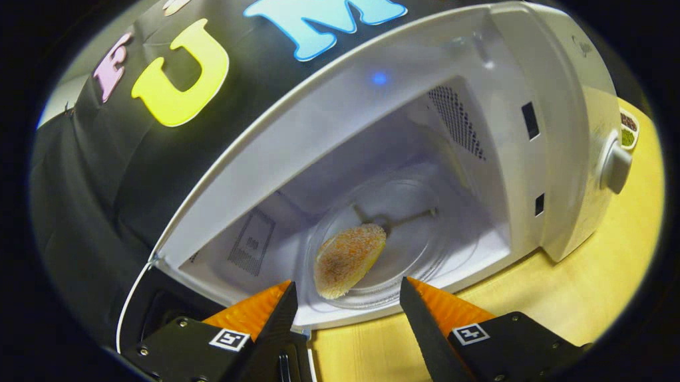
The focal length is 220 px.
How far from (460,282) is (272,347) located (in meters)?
0.168

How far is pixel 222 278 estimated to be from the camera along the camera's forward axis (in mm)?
182

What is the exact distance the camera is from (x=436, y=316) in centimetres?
8.2

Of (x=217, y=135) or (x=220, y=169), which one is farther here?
(x=217, y=135)

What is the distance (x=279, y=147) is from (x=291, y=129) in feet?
0.033

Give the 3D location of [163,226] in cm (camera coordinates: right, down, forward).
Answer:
(-58.9, 13.1, 51.4)

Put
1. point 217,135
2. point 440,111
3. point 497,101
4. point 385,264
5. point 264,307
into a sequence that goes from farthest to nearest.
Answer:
point 217,135, point 385,264, point 440,111, point 264,307, point 497,101

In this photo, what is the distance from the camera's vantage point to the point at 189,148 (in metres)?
0.446

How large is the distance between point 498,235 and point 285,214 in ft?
1.085

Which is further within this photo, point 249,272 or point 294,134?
point 249,272

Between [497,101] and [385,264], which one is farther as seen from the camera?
[385,264]

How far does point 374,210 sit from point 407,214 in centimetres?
5.8

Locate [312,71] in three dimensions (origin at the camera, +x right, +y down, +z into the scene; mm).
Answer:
(-59, -286, 380)

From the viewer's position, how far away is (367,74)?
68 mm

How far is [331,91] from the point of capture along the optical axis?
72mm

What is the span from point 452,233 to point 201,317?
10.89 inches

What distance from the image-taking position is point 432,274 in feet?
0.585

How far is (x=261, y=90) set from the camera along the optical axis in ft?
1.283

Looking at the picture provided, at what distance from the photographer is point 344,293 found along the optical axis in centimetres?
21.7

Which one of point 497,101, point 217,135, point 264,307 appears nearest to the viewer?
point 497,101

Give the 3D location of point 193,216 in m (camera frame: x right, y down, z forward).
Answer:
(-0.090, 0.017, 0.107)

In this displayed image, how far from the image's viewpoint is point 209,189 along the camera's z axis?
96 millimetres

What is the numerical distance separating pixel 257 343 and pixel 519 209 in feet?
0.593
